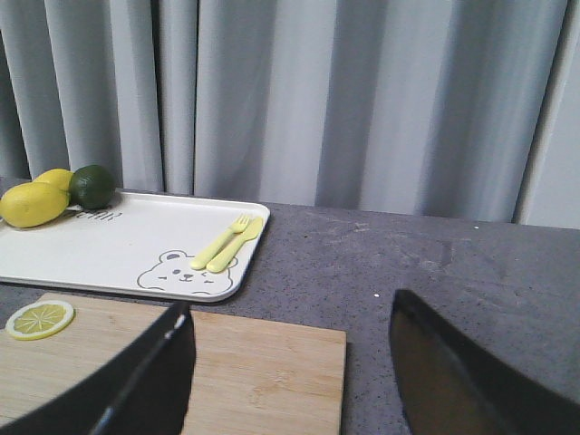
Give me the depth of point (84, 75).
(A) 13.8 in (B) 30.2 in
(B)
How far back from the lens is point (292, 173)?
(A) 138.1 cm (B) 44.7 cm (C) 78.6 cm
(C)
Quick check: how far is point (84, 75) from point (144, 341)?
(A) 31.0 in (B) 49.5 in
(A)
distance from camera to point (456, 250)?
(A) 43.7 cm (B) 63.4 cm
(B)
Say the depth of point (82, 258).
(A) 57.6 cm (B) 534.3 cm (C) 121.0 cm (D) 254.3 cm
(A)
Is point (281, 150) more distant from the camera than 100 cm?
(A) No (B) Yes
(A)
